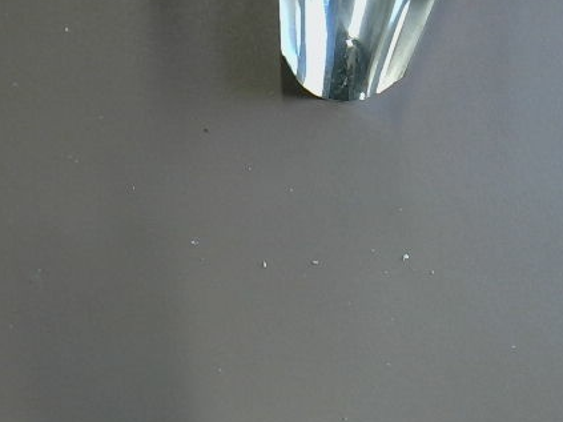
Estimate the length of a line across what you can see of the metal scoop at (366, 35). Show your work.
Actual size ≈ 7.3 cm
Edges: (281, 35), (419, 35)
Apparent size = 419 − 281 = 138 px
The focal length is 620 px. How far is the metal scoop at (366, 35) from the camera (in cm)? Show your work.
Distance from the camera = focal length × actual size / apparent size = 620 × 7.3 / 138 = 32.8 cm
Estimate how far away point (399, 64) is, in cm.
32.8
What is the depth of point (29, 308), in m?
0.351
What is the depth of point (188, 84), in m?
0.346
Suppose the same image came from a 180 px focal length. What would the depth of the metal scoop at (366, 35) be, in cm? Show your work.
Distance from the camera = focal length × actual size / apparent size = 180 × 7.3 / 138 = 9.5 cm
